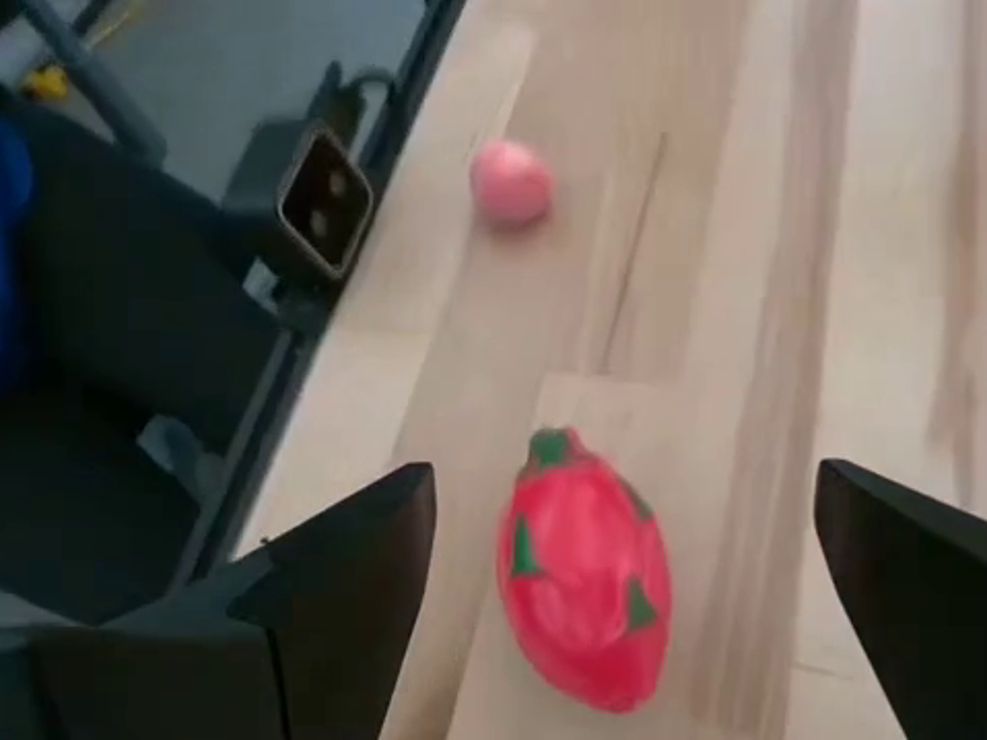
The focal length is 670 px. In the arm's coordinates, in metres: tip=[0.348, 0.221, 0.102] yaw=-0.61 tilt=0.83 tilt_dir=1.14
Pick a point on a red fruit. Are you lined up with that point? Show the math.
Red fruit: pixel (582, 553)
Spot straight below the gripper: (648, 563)
Error right in the picture ≈ -0.016 m
Error up in the picture ≈ 0.002 m
Picture right, in the arm's axes = (cos(yaw), sin(yaw)) = (cos(-0.61), sin(-0.61)) = (0.820, -0.573)
Picture up, in the arm's axes = (-sin(yaw), cos(yaw)) = (0.573, 0.820)
Move = error right × picture right + error up × picture up = -0.016 × (0.820, -0.573) + 0.002 × (0.573, 0.820) = (-0.012, 0.011) m
New position = tip + move = (0.348, 0.221) + (-0.012, 0.011) = (0.336, 0.232) m
Length of the move = √((-0.012)² + 0.011²) = 0.016 m
Lined up (within 0.02 m)? 0.016 < 0.02, so yes
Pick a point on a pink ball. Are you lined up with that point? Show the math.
Pink ball: pixel (507, 172)
Spot straight below the gripper: (648, 563)
Error right in the picture ≈ -0.045 m
Error up in the picture ≈ 0.145 m
Picture right, in the arm's axes = (cos(yaw), sin(yaw)) = (cos(-0.61), sin(-0.61)) = (0.820, -0.573)
Picture up, in the arm's axes = (-sin(yaw), cos(yaw)) = (0.573, 0.820)
Move = error right × picture right + error up × picture up = -0.045 × (0.820, -0.573) + 0.145 × (0.573, 0.820) = (0.046, 0.145) m
New position = tip + move = (0.348, 0.221) + (0.046, 0.145) = (0.394, 0.366) m
Length of the move = √(0.046² + 0.145²) = 0.152 m
Lined up (within 0.02 m)? 0.152 ≥ 0.02, so no
